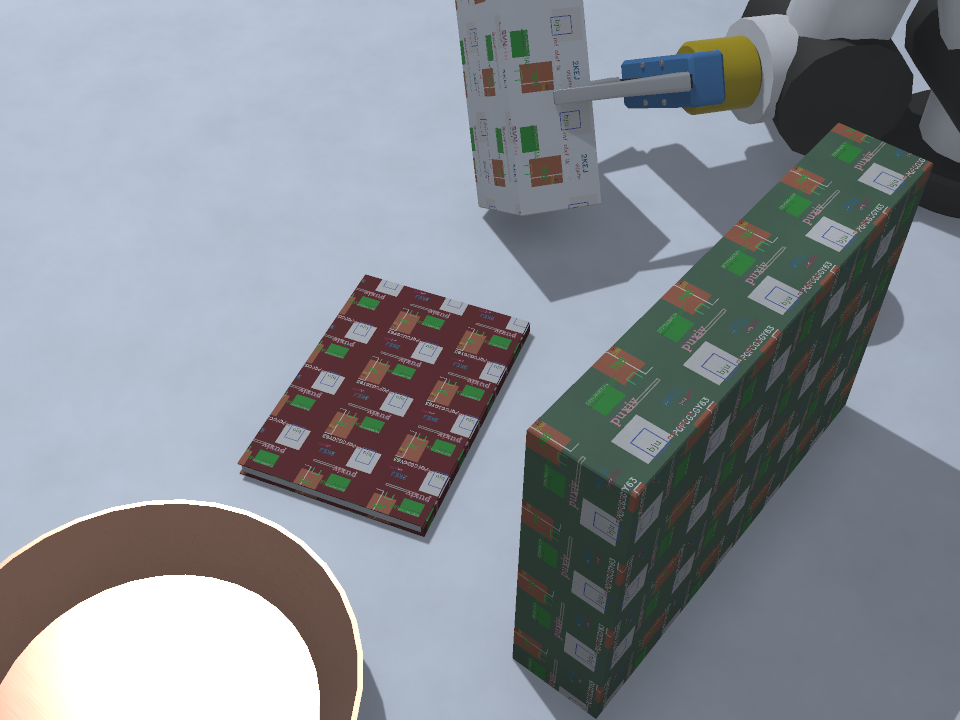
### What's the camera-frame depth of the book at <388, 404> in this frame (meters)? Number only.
0.815

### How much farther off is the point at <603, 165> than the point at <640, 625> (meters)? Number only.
0.365

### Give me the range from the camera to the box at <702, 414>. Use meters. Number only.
0.548

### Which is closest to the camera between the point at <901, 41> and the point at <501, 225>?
point at <501, 225>

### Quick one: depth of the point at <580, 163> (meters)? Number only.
0.875

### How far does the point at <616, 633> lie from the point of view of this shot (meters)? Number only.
0.611

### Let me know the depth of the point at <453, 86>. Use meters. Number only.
1.088

